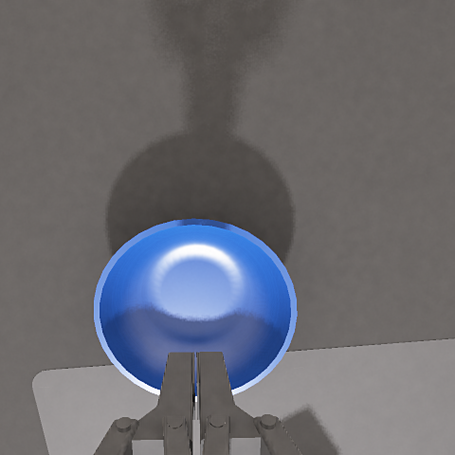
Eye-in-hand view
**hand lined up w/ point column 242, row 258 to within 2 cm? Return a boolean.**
false

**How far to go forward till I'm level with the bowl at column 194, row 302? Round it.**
~7 cm

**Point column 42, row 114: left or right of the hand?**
left

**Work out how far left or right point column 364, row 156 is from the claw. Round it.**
right: 9 cm

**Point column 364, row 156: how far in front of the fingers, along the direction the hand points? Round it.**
~7 cm

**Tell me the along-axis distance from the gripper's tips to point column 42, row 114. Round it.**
~7 cm

